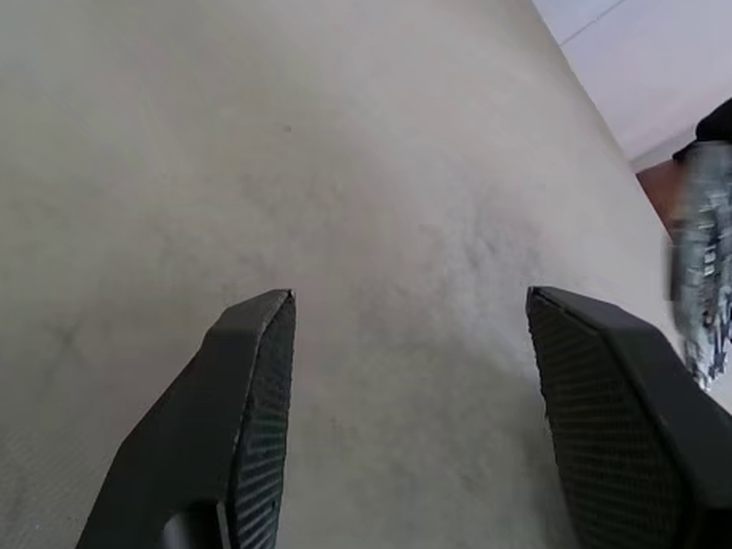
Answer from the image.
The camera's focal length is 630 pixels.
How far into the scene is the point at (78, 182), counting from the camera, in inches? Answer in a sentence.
The range from the camera to the point at (78, 182) is 4.4 in.
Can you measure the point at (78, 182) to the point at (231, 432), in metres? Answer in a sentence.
A straight line from the point at (78, 182) to the point at (231, 432) would be 0.070 m long.
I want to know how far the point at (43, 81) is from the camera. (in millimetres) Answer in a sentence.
From the viewpoint of this photo, the point at (43, 81) is 118 mm away.
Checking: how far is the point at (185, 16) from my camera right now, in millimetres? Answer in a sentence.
The point at (185, 16) appears at a camera distance of 166 mm.
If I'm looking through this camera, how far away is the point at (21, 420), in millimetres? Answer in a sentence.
Measured from the camera, the point at (21, 420) is 87 mm away.
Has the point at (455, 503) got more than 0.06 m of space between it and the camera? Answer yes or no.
Yes.
